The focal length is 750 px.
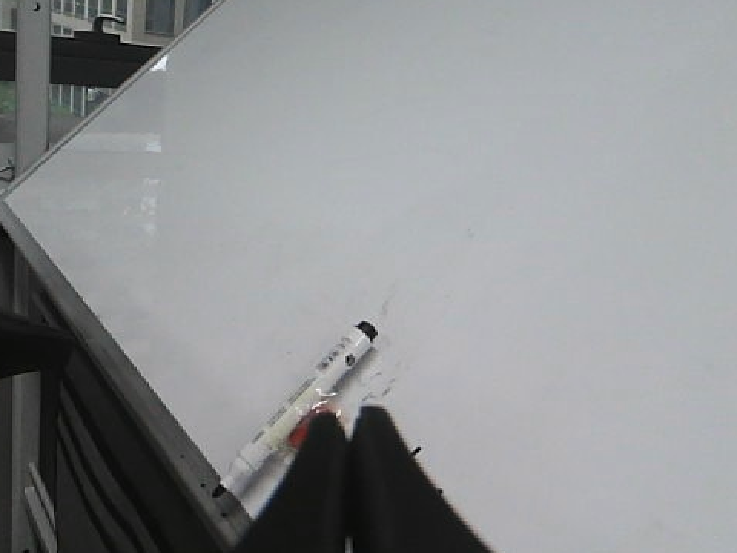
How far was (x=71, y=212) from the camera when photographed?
79.2 centimetres

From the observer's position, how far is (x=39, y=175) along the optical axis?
2.970ft

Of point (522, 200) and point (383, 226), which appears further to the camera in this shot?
point (383, 226)

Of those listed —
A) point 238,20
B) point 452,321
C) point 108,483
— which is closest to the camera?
point 452,321

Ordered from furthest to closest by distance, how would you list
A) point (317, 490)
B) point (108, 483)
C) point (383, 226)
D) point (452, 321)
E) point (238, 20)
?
point (238, 20) > point (108, 483) > point (383, 226) > point (452, 321) > point (317, 490)

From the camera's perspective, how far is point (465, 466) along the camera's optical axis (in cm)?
37.3

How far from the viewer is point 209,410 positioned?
19.33 inches

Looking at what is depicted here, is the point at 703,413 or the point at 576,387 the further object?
the point at 576,387

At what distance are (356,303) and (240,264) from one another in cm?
13.4

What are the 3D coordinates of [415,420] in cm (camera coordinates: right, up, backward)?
(2.5, -7.7, -40.6)

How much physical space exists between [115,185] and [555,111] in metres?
0.48

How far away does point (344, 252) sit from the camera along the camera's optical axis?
525 millimetres

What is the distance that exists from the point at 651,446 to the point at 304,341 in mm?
228

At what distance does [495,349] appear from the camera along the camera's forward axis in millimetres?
409

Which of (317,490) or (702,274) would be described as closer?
(317,490)

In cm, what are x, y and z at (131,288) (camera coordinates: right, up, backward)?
(-20.3, -1.0, -64.0)

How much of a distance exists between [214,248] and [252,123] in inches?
6.23

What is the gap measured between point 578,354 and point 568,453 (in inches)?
2.12

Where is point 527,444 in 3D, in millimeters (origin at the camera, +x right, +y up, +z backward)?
(76, -80, -364)

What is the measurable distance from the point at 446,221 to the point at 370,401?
5.25 inches

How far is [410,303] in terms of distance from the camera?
46.3 cm

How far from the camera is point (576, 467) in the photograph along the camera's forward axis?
0.34 metres

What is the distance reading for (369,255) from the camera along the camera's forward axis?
509 mm
